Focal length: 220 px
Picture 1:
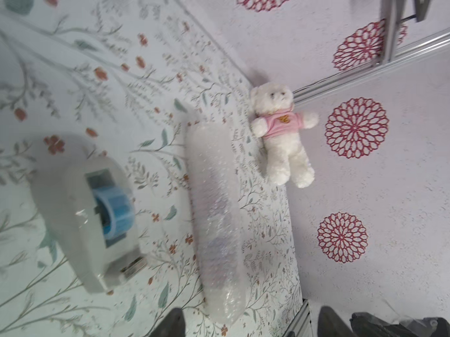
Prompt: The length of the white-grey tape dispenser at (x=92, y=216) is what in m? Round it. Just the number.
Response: 0.11

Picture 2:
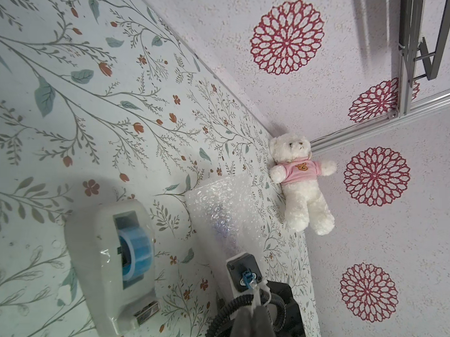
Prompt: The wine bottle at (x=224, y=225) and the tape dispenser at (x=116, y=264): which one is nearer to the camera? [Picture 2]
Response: tape dispenser

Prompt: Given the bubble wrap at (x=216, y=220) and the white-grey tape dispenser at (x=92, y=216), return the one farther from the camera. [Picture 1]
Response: bubble wrap

